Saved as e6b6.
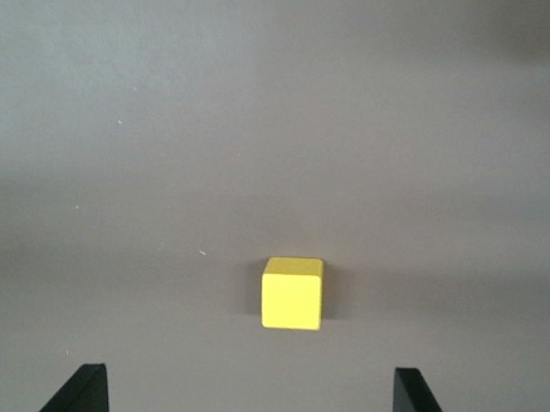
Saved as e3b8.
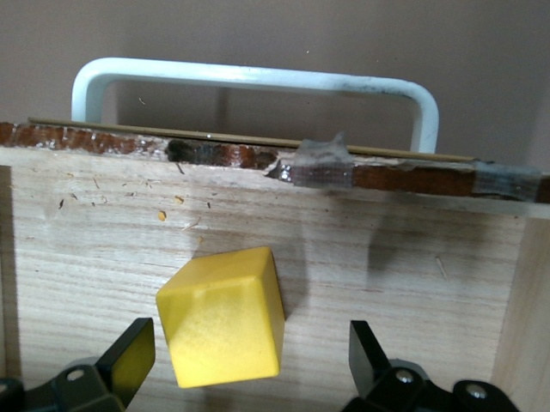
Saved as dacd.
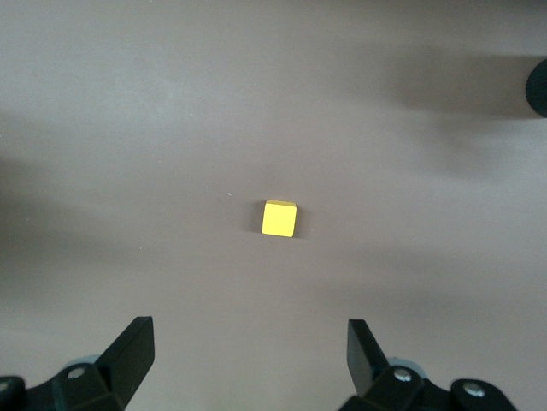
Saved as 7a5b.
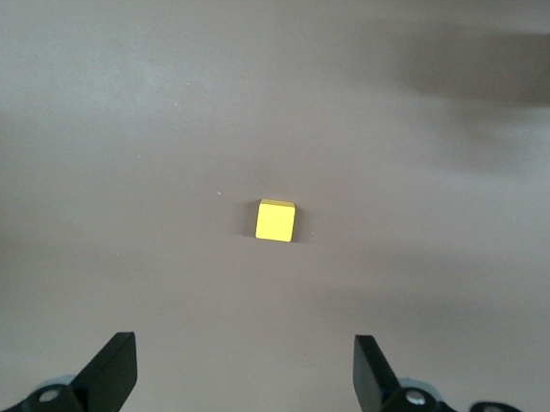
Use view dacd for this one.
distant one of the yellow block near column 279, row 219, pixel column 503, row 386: Pixel column 503, row 386
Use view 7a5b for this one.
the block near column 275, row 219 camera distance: 51.5 cm
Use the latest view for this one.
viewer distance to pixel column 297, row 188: 55.9 cm
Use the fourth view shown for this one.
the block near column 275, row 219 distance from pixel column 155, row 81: 26.7 cm
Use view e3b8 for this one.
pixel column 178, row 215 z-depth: 19.1 cm
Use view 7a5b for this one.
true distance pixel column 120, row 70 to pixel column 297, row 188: 31.1 cm
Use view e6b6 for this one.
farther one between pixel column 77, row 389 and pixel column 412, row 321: Pixel column 412, row 321
